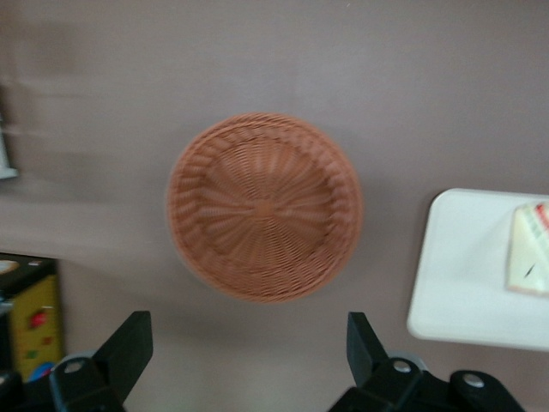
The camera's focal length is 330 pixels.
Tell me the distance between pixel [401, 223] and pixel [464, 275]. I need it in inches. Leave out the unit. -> 5.6
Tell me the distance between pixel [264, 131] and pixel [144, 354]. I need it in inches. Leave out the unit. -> 15.5
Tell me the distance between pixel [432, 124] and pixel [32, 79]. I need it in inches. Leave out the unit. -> 24.8
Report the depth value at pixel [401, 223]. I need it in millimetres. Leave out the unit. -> 544
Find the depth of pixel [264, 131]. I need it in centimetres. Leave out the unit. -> 49.0
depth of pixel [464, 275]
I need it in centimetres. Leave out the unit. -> 55.7
